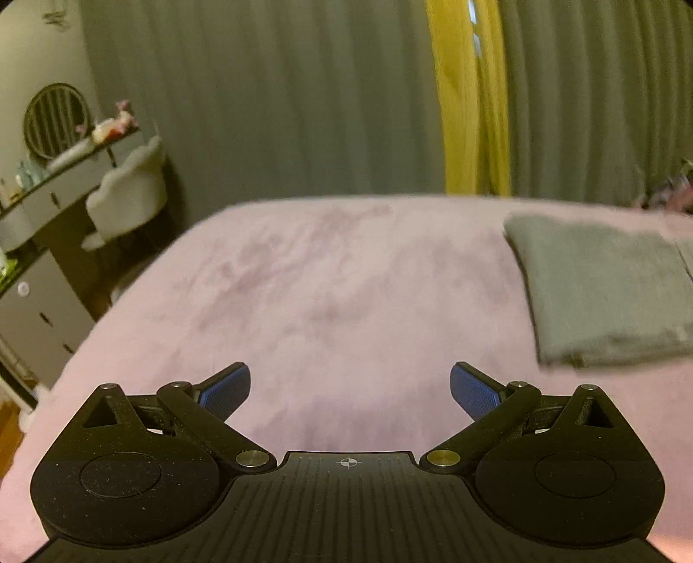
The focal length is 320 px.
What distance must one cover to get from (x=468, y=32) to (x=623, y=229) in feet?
2.653

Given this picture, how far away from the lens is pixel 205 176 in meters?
1.220

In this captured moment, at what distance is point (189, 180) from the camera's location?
124.2cm

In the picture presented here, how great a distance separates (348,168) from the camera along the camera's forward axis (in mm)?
1115

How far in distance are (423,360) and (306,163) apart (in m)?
0.996

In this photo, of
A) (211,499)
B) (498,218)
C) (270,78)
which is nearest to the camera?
(211,499)

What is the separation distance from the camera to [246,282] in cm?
46.4

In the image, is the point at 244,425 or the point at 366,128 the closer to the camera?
the point at 244,425

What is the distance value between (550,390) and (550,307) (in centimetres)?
8.3

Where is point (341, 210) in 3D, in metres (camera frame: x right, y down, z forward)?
(-0.012, -0.149, 0.603)

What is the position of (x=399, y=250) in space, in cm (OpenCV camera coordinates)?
(7.5, -5.6, 46.6)

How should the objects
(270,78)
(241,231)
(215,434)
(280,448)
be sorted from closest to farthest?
(215,434)
(280,448)
(241,231)
(270,78)

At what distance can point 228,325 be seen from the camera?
1.305ft

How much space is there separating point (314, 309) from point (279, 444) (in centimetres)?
17.9

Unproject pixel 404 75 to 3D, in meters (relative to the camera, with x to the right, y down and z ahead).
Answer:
(0.190, -0.704, 0.892)

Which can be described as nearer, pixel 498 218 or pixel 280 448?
pixel 280 448

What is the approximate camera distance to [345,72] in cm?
90.4

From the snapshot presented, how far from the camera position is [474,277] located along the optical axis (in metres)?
0.393

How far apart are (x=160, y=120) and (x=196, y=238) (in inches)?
36.20

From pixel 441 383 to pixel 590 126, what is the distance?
126.2 centimetres

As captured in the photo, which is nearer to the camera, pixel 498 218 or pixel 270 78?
pixel 498 218

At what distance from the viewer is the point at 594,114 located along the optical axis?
0.838m

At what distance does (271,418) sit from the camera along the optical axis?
0.925ft
